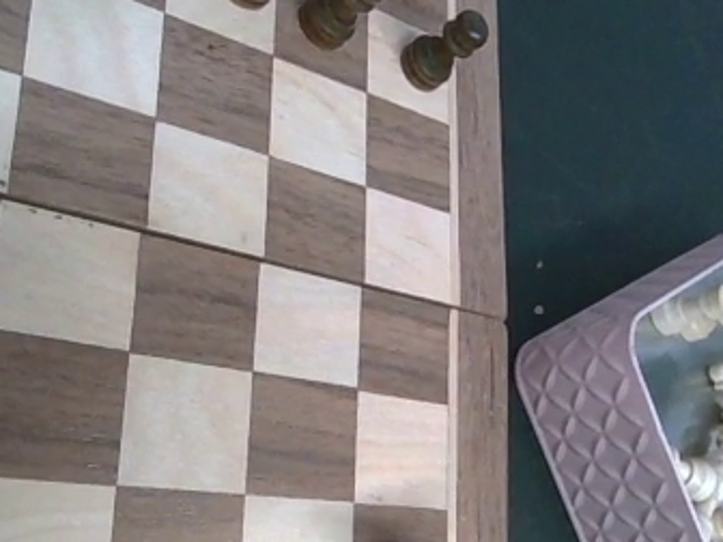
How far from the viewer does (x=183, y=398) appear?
0.631 ft

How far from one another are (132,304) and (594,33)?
0.258m

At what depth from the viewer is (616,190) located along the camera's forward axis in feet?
1.149

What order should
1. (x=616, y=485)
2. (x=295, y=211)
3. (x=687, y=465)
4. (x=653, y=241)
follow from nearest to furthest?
(x=295, y=211)
(x=616, y=485)
(x=687, y=465)
(x=653, y=241)

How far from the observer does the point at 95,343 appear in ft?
0.605

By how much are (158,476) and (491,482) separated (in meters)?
0.100

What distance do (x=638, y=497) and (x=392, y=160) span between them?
0.432 feet

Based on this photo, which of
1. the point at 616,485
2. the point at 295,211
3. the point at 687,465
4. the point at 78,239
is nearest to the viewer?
the point at 78,239

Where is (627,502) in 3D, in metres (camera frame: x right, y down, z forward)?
(0.087, 0.075, 0.266)

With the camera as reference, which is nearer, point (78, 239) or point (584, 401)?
point (78, 239)

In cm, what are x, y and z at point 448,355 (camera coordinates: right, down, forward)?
(2.5, 2.5, 24.0)

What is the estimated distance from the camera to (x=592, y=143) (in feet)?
1.143

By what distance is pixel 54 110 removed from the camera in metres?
0.194

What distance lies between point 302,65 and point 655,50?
0.221 meters

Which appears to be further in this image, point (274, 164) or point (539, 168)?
point (539, 168)

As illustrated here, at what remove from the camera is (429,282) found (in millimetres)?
243

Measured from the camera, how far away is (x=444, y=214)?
0.255 metres

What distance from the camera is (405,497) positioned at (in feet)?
0.720

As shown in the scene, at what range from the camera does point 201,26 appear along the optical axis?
22.4 cm

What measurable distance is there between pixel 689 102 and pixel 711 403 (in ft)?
0.477

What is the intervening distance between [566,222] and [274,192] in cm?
14.6

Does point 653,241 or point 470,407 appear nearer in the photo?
point 470,407

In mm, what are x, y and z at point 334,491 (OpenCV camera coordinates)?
(-7, 55, 208)
